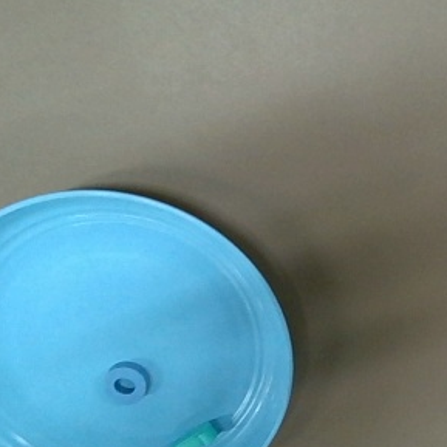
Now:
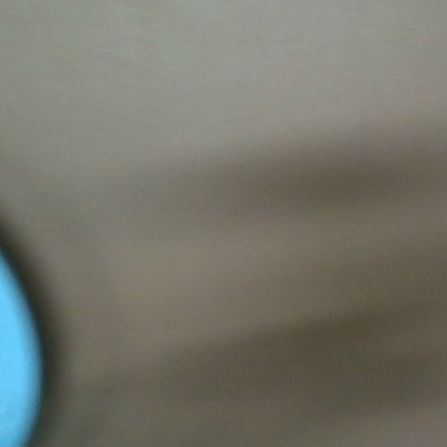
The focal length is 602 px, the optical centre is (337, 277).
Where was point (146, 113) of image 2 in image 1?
[343, 135]
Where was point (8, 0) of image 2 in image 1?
[232, 69]
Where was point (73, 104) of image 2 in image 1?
[287, 139]
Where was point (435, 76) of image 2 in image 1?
out of view
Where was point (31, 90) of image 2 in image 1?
[255, 134]
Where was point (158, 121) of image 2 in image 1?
[353, 139]
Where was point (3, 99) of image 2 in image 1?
[234, 146]
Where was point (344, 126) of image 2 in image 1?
out of view
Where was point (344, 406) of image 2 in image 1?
out of view
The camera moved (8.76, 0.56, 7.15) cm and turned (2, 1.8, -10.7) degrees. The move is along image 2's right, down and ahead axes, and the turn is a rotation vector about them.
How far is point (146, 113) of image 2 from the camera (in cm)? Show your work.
Same point in image 1: (343, 135)
Lens distortion: small
Without the rotation = (343, 135) rotated by (-2, -1.8, 10.7) degrees = (348, 159)
Parallax in x = 348 - 146 = 202 px
Pixels from centre = 348 - 337 = 11 px
Depth = (focal length * move right - pixels from centre * move ahead) / parallax = (602 * 8.76 - 11 * 7.15) / 202 = (5273.52 - 78.65) / 202 = 5194.87 / 202 = 25.7 cm
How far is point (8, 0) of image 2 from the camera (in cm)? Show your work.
Same point in image 1: (232, 69)
Lens distortion: small
Without the rotation = (232, 69) rotated by (-2, -1.8, 10.7) degrees = (252, 74)
Parallax in x = 252 - 8 = 244 px
Pixels from centre = 252 - 337 = -85 px
Depth = (focal length * move right - pixels from centre * move ahead) / parallax = (602 * 8.76 - (-85) * 7.15) / 244 = (5273.52 - (-607.75)) / 244 = 5881.27 / 244 = 24.1 cm
